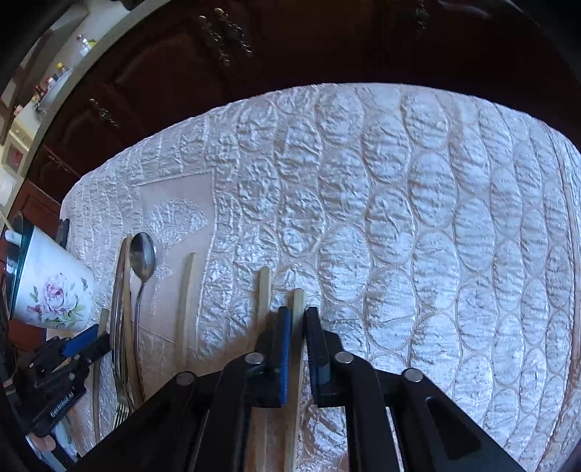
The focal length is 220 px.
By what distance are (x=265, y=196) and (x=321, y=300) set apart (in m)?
0.074

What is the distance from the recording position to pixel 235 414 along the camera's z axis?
5.0 cm

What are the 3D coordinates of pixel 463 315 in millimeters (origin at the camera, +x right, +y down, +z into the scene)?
(97, 32, 97)

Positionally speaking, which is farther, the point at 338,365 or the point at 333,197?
the point at 333,197

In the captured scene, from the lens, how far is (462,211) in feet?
0.337

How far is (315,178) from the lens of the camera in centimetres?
12.9

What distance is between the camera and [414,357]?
0.325 feet

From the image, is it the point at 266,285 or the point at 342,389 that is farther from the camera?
the point at 266,285

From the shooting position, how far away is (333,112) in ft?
0.380

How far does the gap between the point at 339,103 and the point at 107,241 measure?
0.913 ft

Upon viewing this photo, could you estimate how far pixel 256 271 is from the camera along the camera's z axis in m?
0.138

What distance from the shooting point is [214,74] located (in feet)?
1.192

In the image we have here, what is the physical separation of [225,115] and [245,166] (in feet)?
0.158

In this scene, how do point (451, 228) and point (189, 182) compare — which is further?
point (189, 182)

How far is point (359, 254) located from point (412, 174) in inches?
2.28

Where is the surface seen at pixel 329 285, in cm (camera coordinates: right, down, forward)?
(2.0, 1.5, 12.4)

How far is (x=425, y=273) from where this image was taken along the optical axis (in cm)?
11.0

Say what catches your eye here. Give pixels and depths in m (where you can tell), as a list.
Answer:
- pale chopstick (298,301): 0.124 m
- whole floral cup (50,290)
